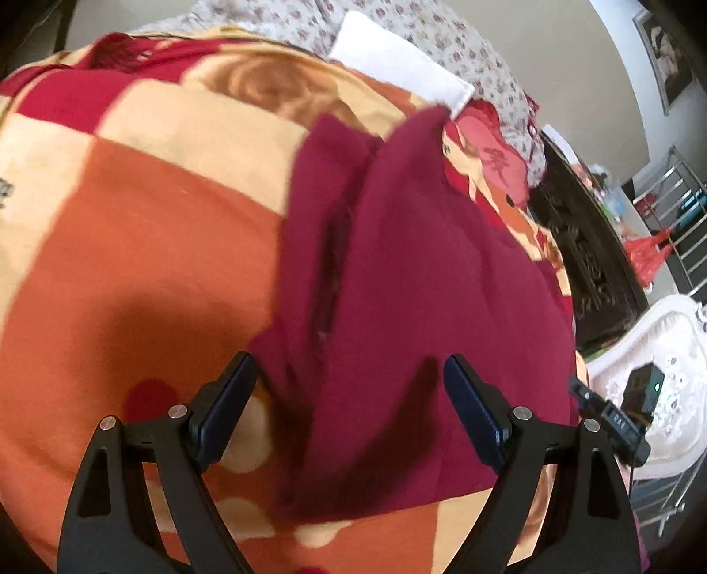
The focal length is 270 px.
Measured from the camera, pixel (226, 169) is 5 inches away.
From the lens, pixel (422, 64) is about 20 inches away.
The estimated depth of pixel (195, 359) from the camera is 4 inches.
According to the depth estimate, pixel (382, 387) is 4 inches from the camera.
